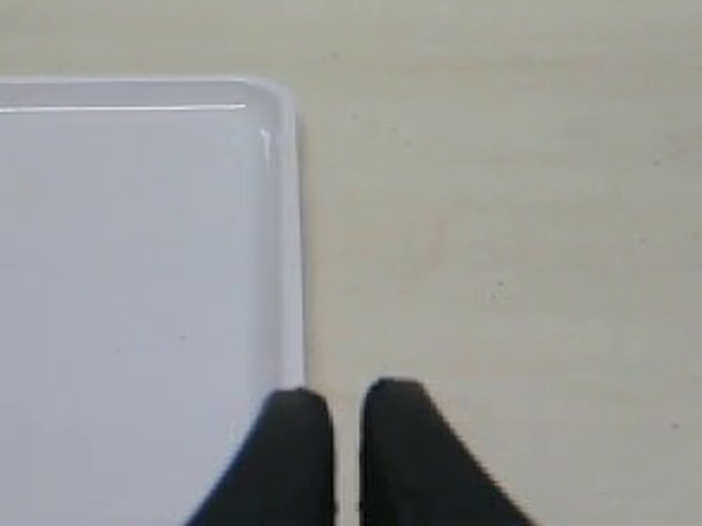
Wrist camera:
The spot at pixel x=527, y=348 and the spot at pixel x=262, y=510: which is further from the camera? The spot at pixel x=527, y=348.
Is the spot at pixel x=655, y=205 in excess of 30 cm from the lens? (yes/no) Yes.
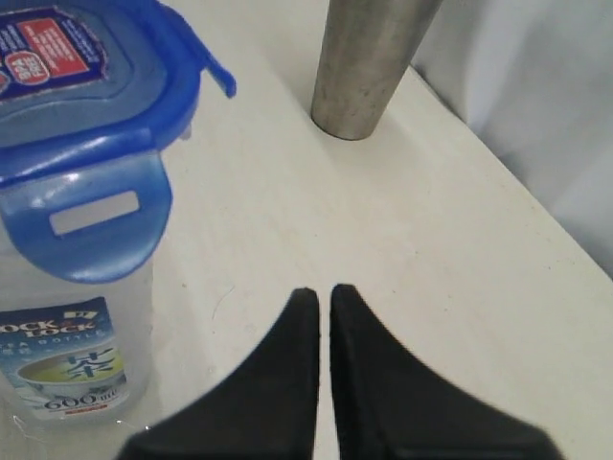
The spot at pixel x=380, y=399 and the spot at pixel x=339, y=373: which is further from the camera? The spot at pixel x=339, y=373.
Is the lid seen at x=76, y=86 in excess of 8 cm from the lens? (yes/no) Yes.
